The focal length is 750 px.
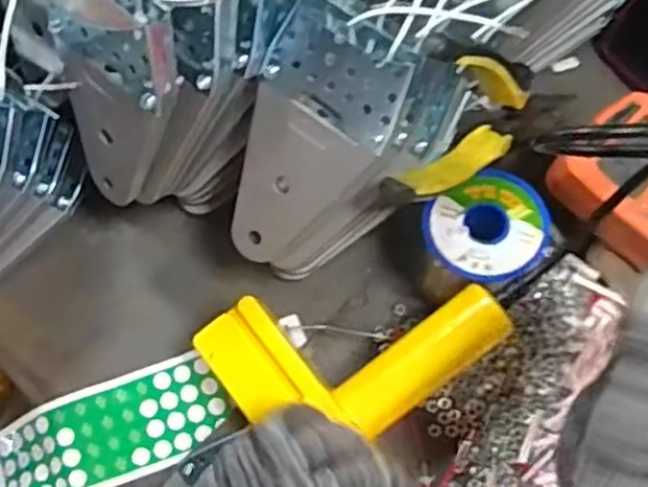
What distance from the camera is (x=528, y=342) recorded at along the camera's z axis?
454 millimetres

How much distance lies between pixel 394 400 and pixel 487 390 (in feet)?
0.253

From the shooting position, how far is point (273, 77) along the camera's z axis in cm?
36.7

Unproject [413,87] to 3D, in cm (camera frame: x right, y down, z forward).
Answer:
(3.9, -7.0, 36.2)

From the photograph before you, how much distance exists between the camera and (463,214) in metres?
0.429

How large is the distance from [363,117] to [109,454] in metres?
0.242

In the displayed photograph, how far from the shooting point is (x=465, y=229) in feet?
1.399

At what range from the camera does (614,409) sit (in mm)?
281

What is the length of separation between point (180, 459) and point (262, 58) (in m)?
0.231

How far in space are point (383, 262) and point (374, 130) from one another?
0.145 m

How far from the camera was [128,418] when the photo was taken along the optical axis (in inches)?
17.13

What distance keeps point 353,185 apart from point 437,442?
0.167 metres

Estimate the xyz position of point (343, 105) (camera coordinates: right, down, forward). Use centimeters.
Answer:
(0.7, -6.2, 35.7)

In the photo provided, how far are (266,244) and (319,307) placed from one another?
3.14 inches

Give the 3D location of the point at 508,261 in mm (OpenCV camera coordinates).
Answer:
(97, 11, 418)

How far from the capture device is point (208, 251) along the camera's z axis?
1.572 ft

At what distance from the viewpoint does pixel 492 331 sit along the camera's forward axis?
0.405 m

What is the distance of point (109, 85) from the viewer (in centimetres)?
33.9
